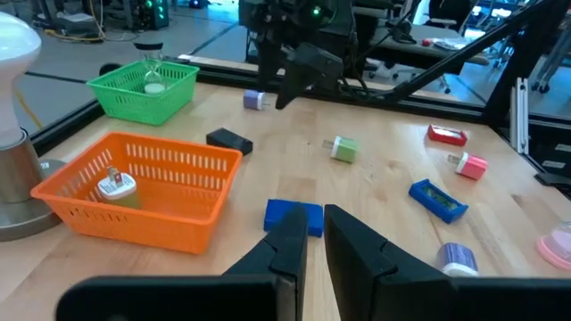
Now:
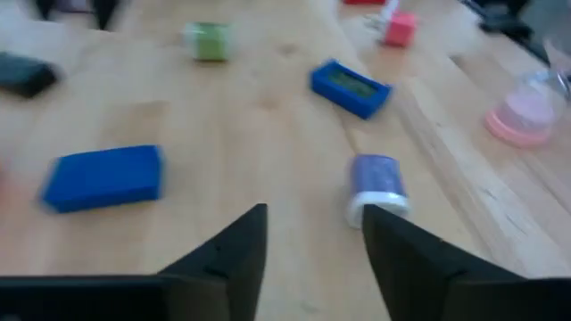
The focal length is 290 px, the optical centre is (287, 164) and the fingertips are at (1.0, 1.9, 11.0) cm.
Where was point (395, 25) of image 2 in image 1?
[470, 164]
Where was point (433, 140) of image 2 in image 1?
[495, 248]
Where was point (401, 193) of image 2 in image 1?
[476, 270]
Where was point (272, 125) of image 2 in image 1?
[383, 211]
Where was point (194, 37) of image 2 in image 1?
[337, 144]
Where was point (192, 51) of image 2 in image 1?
[333, 152]
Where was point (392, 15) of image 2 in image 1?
[467, 156]
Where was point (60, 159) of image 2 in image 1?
[268, 200]
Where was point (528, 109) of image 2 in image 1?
[569, 244]
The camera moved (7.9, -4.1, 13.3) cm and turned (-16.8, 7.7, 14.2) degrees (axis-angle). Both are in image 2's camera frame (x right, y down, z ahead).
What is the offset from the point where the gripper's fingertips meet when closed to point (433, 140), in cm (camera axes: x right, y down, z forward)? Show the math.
In image 1: (495, 248)
Lens distortion: small
With the camera's turn undone = (495, 248) rotated by (16.8, -7.7, -14.2) degrees = (441, 115)
Parallax in y = 115 − 140 = -25 px
Pixels from centre = 115 − 164 = -49 px
Depth = (focal length × move down − pixels from centre × move ahead) ÷ parallax = (290 × (-4.1) − (-49) × 13.3) ÷ (-25) = (-1189 − (-651.7)) ÷ (-25) = -537.3 ÷ (-25) = 21.5 cm
Right of the camera = (x − centre x) × depth ÷ focal length = (433 − 287) × 21.5 ÷ 290 = 10.8 cm
Down from the camera = (y − centre y) × depth ÷ focal length = (140 − 164) × 21.5 ÷ 290 = -1.8 cm
Offset = (right, down, depth) − fingertips = (10.8, -1.8, 21.5) − (1.0, 1.9, 11.0) = (9.8, -3.7, 10.5) cm
Between the fingers? no
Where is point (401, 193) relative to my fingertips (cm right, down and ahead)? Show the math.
In image 1: (476, 270)
Lens distortion: small
With the camera's turn undone = (476, 270) rotated by (16.8, -7.7, -14.2) degrees = (427, 138)
Parallax in y = 138 − 193 = -55 px
Pixels from centre = 138 − 164 = -26 px
Depth = (focal length × move down − pixels from centre × move ahead) ÷ parallax = (290 × (-4.1) − (-26) × 13.3) ÷ (-55) = (-1189 − (-345.8)) ÷ (-55) = -843.2 ÷ (-55) = 15.3 cm
Right of the camera = (x − centre x) × depth ÷ focal length = (401 − 287) × 15.3 ÷ 290 = 6.0 cm
Down from the camera = (y − centre y) × depth ÷ focal length = (193 − 164) × 15.3 ÷ 290 = 1.5 cm
Offset = (right, down, depth) − fingertips = (6.0, 1.5, 15.3) − (1.0, 1.9, 11.0) = (5.0, -0.4, 4.3) cm
Between the fingers? no
